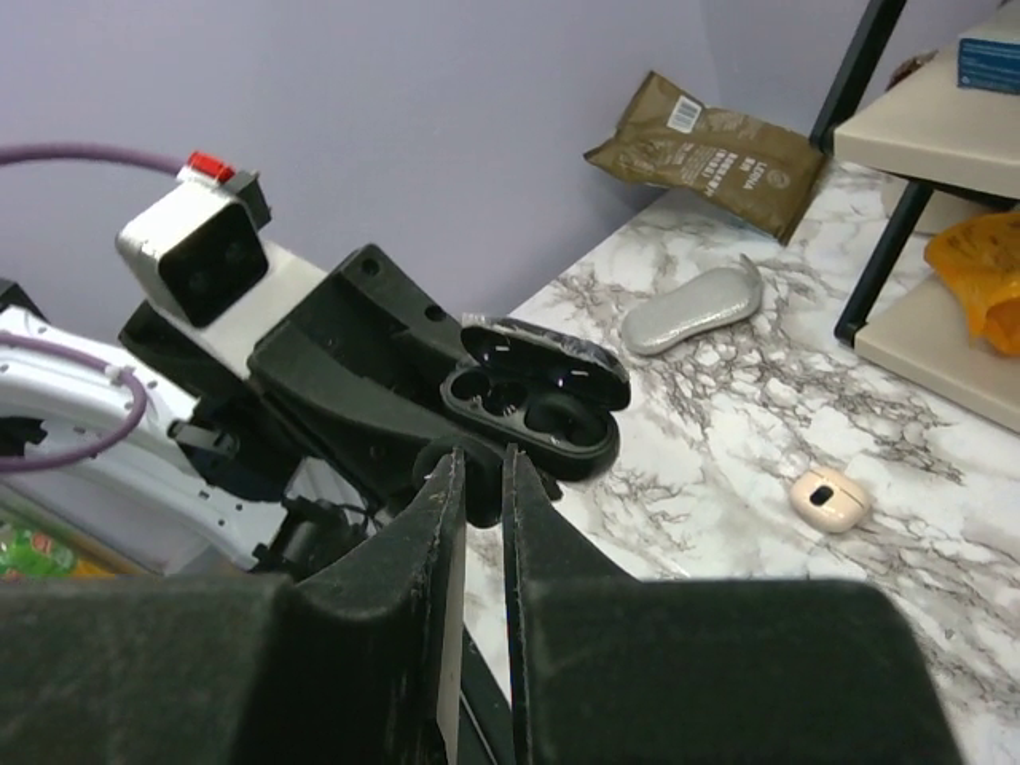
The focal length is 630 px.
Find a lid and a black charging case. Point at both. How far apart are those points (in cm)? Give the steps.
Lid: pixel (576, 365), depth ≈ 20.4 cm
Black charging case: pixel (536, 389), depth ≈ 21.8 cm
Offset across the image ≈ 1.5 cm
Depth offset = 21.8 - 20.4 = 1.4 cm
Distance = sqrt(offset across the image^2 + depth offset^2) = sqrt(1.5^2 + 1.4^2) = 2.1 cm
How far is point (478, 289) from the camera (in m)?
0.876
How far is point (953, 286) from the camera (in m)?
0.521
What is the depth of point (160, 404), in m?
0.392
